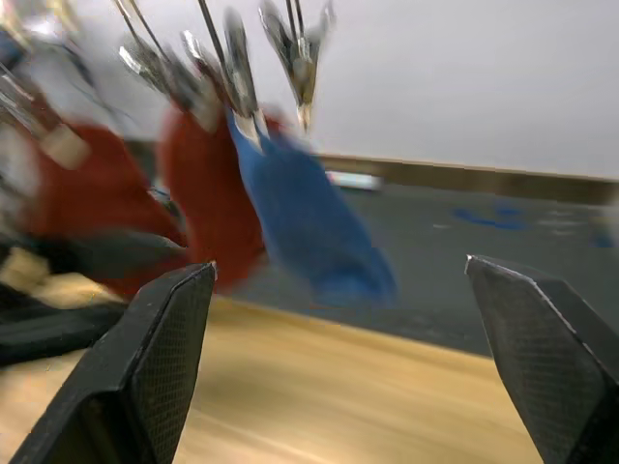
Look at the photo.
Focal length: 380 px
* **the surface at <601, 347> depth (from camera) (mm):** 61
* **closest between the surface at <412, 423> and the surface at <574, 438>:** surface at <574, 438>
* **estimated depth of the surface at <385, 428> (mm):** 253
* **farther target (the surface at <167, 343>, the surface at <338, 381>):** surface at <338, 381>
